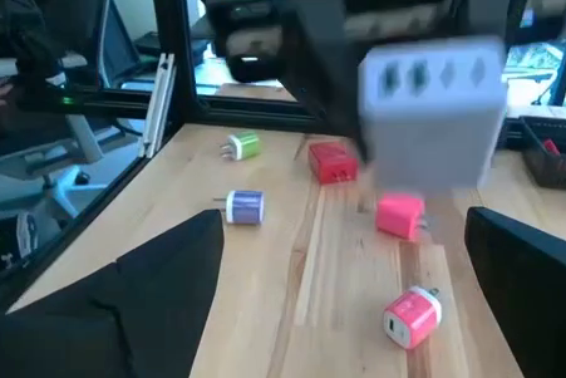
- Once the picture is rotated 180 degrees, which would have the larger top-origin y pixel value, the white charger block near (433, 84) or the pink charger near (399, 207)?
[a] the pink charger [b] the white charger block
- b
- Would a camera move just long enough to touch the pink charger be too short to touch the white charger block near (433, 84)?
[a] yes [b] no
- b
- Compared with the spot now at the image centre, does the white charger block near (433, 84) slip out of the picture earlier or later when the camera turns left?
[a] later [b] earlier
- b
